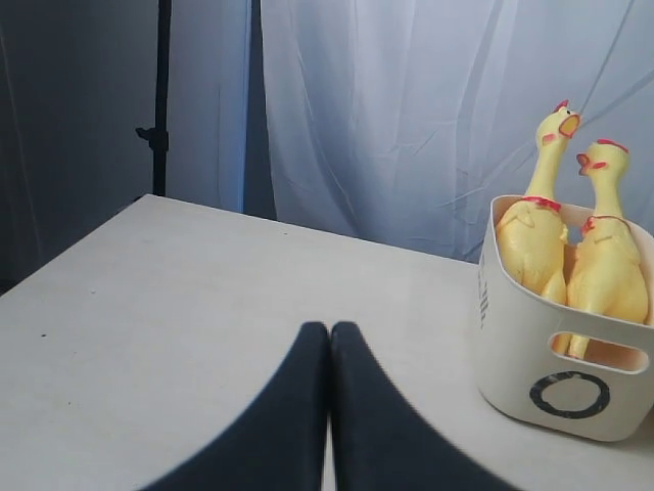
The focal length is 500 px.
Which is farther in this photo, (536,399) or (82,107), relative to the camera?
(82,107)

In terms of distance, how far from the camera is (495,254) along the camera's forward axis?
492 millimetres

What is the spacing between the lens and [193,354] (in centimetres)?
51.9

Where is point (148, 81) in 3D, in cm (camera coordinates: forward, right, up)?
(116.6, -40.8, 32.5)

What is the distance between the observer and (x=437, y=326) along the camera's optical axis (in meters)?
0.610

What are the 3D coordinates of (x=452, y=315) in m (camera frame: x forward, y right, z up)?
(0.635, 0.159, -0.117)

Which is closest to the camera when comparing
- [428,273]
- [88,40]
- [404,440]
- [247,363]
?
[404,440]

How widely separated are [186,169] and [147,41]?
0.294 metres

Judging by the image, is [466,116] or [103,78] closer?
[466,116]

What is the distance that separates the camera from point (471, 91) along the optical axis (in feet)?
2.625

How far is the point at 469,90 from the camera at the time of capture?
2.624 ft

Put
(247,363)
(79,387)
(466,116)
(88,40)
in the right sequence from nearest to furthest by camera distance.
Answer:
1. (79,387)
2. (247,363)
3. (466,116)
4. (88,40)

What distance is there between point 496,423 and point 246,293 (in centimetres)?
31.2

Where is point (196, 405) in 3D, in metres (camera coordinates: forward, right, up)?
(0.462, -0.118, -0.167)

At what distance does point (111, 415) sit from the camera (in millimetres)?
441

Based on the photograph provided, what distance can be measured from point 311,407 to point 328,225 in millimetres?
995

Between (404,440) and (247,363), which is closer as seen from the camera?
(404,440)

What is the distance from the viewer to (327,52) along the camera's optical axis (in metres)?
0.881

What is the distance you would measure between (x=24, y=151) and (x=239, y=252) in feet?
3.361

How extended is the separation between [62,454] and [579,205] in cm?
77.2

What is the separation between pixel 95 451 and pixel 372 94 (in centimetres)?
66.9

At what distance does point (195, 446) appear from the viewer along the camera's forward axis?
425 millimetres

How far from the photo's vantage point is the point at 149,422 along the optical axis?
0.440 m
